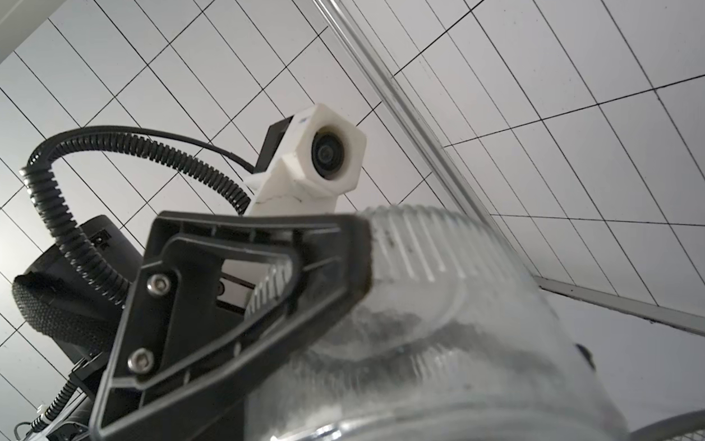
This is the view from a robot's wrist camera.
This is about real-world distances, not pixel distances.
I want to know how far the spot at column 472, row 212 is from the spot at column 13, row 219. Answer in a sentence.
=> I'd say 88.4 cm.
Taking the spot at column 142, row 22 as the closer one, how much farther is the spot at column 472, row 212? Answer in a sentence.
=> It's 17.3 cm farther away.
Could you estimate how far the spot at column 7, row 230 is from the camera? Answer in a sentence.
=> The spot at column 7, row 230 sits about 58.1 cm away.
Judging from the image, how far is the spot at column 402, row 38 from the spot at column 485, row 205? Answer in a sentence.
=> I get 33.6 cm.
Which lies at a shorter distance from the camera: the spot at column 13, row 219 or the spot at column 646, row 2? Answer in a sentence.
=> The spot at column 646, row 2 is closer.
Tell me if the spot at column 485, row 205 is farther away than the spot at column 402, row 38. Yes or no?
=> Yes
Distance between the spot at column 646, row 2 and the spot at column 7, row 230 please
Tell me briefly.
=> About 90.9 cm apart.
